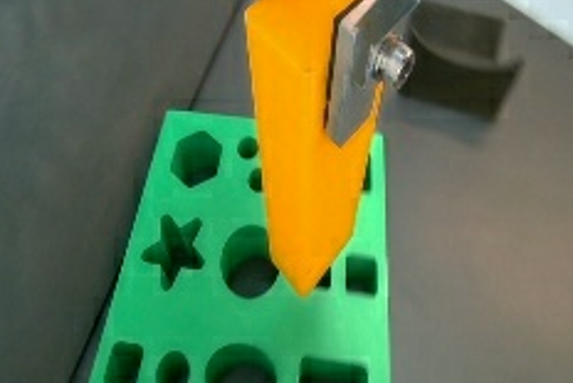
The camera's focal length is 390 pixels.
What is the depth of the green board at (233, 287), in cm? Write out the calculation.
Physical span ≈ 22.5 cm
Edge pixels: (123, 272), (385, 308)
Apparent span = √((385 − 123)² + (308 − 272)²) = 264 px
Depth = focal length × physical span ÷ apparent span = 390 × 22.5 ÷ 264 = 33.2 cm
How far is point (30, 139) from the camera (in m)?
0.34
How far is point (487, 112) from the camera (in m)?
0.47
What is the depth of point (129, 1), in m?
0.44
